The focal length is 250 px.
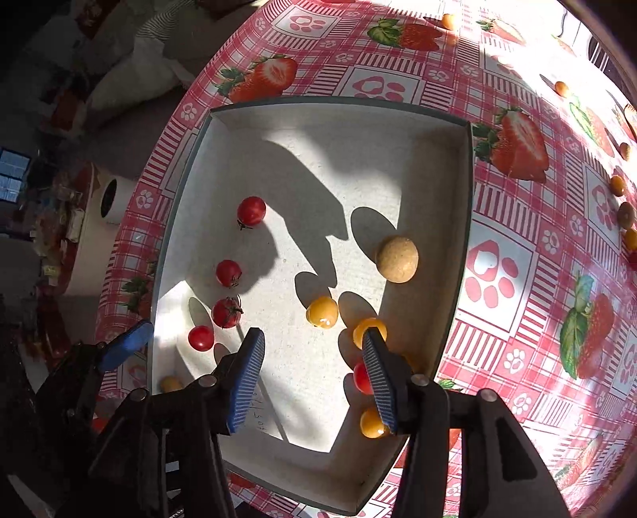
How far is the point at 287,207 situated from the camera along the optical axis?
0.179 m

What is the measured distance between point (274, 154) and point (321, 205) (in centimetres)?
6.5

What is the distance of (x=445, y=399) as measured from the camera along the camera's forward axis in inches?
2.52

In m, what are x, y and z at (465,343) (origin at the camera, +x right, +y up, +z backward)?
(0.104, -0.048, -0.139)

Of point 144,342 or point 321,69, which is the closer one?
point 144,342

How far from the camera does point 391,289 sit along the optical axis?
15.4 cm

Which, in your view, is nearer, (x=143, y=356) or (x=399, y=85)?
(x=399, y=85)

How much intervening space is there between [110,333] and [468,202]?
335 millimetres

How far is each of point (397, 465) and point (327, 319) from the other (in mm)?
138

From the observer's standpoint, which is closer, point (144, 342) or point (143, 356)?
point (144, 342)

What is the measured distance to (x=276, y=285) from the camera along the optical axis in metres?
0.177

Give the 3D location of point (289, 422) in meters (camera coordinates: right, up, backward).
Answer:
(-0.018, -0.118, -0.167)

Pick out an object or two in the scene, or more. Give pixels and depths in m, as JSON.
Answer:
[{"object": "red tomato", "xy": [360, 378], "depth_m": 0.141}]

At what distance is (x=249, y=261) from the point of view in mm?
185

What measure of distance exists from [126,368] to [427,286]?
0.324m

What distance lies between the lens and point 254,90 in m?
0.204

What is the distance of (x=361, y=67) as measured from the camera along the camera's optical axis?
7.00 inches

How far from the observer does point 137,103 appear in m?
0.971
